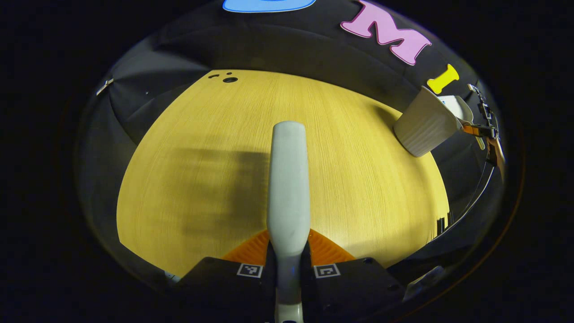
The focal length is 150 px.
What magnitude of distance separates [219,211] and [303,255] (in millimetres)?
133

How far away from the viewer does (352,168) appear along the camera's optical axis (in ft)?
0.83

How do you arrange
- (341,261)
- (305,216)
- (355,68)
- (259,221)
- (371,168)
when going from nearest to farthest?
(341,261)
(305,216)
(259,221)
(371,168)
(355,68)

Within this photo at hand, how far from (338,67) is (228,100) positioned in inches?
15.59

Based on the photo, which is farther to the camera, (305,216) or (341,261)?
(305,216)

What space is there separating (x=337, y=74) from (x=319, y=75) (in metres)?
0.07

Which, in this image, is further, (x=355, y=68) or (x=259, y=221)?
(x=355, y=68)

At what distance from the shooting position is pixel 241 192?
19.2 centimetres

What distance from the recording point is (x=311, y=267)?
0.07 meters

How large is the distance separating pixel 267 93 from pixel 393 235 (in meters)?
0.47

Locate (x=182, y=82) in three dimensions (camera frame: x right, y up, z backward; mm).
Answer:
(-378, 336, -335)

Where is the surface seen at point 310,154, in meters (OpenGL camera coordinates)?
(0.042, 0.019, -0.251)

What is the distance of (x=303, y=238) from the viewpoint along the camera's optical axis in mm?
96

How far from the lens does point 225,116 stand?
0.26 metres

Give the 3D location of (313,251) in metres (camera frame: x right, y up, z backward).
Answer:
(0.021, -0.077, -0.090)

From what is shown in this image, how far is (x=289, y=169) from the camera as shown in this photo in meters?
0.12

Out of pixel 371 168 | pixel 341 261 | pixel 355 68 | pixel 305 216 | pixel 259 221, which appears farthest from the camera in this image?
pixel 355 68

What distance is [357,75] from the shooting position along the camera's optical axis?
1.272 ft

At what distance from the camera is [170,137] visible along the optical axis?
0.21 m

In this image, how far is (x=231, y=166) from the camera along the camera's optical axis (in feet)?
0.69

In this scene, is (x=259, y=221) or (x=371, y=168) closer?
(x=259, y=221)

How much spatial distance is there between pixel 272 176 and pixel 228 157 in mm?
131

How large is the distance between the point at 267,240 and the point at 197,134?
0.780ft
